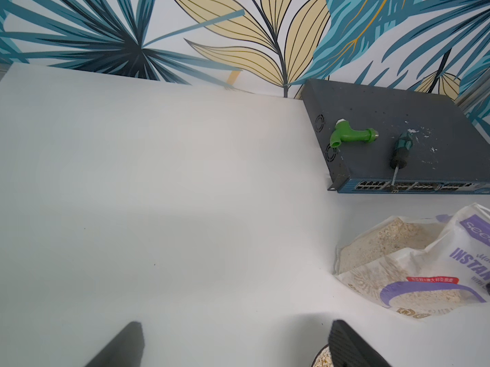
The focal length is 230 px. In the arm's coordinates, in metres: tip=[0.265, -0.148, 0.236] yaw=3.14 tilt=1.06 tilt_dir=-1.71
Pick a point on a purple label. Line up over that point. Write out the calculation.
Purple label: at (482, 231)
Going straight down, the gripper lands at: (192, 349)
Gap right in the image ≈ 0.234 m
Gap up in the image ≈ 0.079 m
Image right, in the arm's axes = (cos(yaw), sin(yaw)) = (cos(3.14), sin(3.14)) = (-1.000, 0.002)
Image up, in the arm's axes = (-sin(yaw), cos(yaw)) = (-0.002, -1.000)
Move = gap right × image right + gap up × image up = 0.234 × (-1.000, 0.002) + 0.079 × (-0.002, -1.000) = (-0.234, -0.079) m
Goal = tip + move = (0.265, -0.148) + (-0.234, -0.079) = (0.031, -0.227) m
Distance to move = √((-0.234)² + (-0.079)²) = 0.247 m
Already lined up (within 0.02 m)? 0.247 ≥ 0.02, so no
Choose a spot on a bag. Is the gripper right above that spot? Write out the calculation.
Bag: at (423, 267)
Going straight down, the gripper lands at: (192, 349)
Gap right in the image ≈ 0.225 m
Gap up in the image ≈ 0.066 m
Image right, in the arm's axes = (cos(yaw), sin(yaw)) = (cos(3.14), sin(3.14)) = (-1.000, 0.002)
Image up, in the arm's axes = (-sin(yaw), cos(yaw)) = (-0.002, -1.000)
Move = gap right × image right + gap up × image up = 0.225 × (-1.000, 0.002) + 0.066 × (-0.002, -1.000) = (-0.225, -0.066) m
Goal = tip + move = (0.265, -0.148) + (-0.225, -0.066) = (0.040, -0.214) m
Distance to move = √((-0.225)² + (-0.066)²) = 0.234 m
Lined up (within 0.02 m)? 0.234 ≥ 0.02, so no
